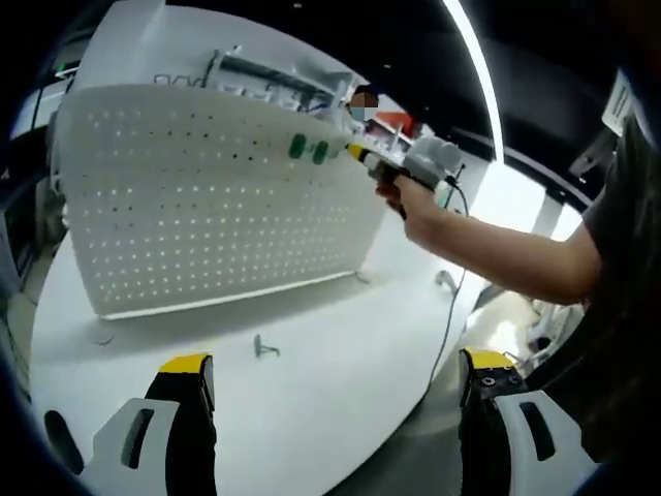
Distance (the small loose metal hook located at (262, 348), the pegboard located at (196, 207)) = 256 mm
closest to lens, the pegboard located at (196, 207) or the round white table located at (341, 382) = the pegboard
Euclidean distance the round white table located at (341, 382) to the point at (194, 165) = 410 mm
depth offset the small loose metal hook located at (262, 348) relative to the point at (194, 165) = 101 mm
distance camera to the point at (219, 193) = 291 mm
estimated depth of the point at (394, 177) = 308 mm
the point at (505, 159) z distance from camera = 3818 mm
